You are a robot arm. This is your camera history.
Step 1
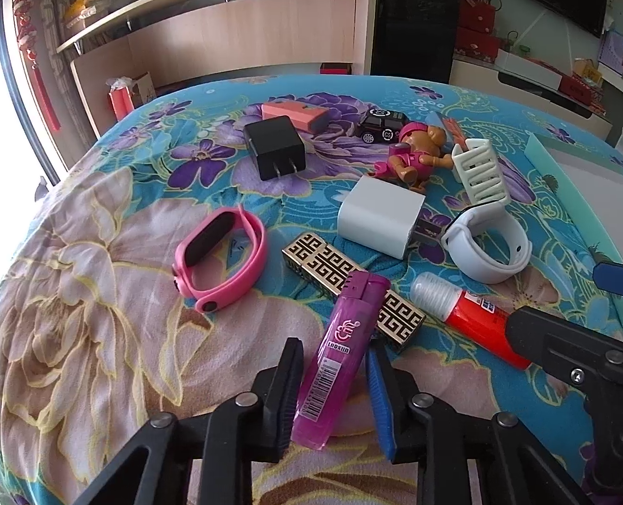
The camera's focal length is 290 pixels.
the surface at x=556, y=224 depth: 18 centimeters.
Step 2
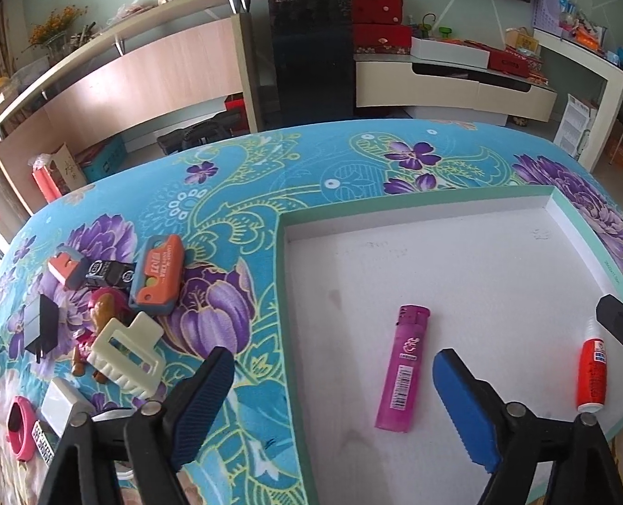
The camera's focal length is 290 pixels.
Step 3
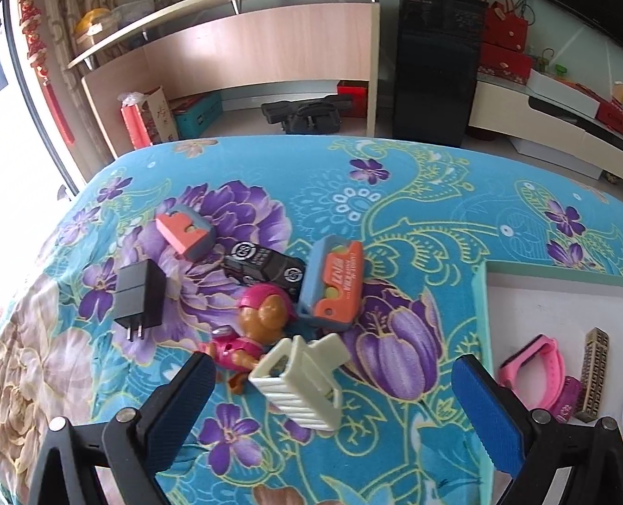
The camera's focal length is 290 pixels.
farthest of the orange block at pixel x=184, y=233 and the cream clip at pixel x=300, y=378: The orange block.
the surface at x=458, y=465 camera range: 12 centimeters.
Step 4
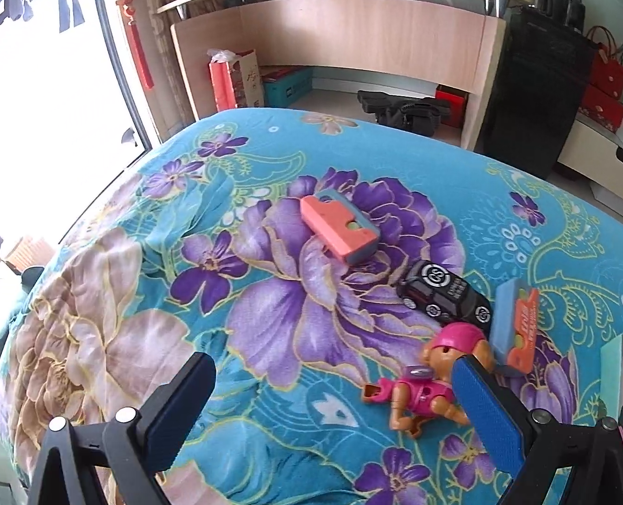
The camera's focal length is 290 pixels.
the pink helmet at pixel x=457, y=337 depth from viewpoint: 14 centimeters.
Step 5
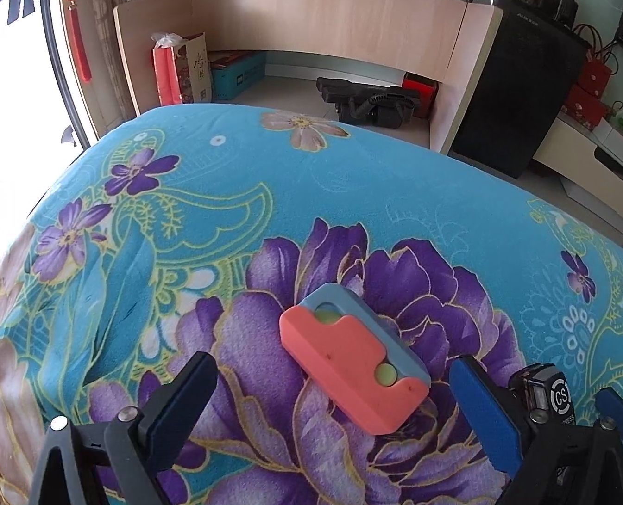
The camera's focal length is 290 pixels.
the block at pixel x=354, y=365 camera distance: 11 centimeters.
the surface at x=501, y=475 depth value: 9 centimeters.
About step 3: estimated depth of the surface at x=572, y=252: 21 centimeters.
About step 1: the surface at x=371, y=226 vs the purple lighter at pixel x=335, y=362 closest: The purple lighter at pixel x=335, y=362.
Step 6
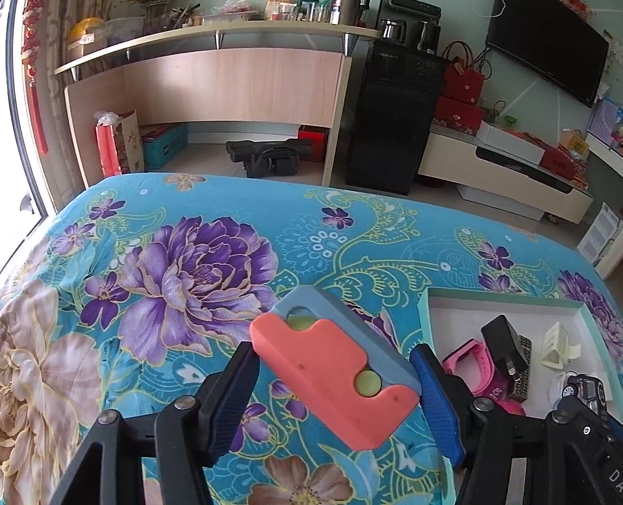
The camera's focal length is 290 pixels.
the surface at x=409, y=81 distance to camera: 97 centimeters.
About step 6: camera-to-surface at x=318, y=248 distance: 34 centimeters.
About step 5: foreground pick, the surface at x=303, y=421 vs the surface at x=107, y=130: The surface at x=303, y=421.
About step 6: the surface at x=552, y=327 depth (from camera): 25 centimeters.
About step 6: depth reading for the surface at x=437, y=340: 26 centimeters.
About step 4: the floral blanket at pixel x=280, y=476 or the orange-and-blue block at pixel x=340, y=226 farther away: The orange-and-blue block.
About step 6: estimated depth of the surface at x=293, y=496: 15 centimeters.
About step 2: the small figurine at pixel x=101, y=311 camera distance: 17 centimeters.
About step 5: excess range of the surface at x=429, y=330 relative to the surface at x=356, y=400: 3 centimeters.
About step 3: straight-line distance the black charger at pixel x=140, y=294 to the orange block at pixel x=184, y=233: 7 centimeters.
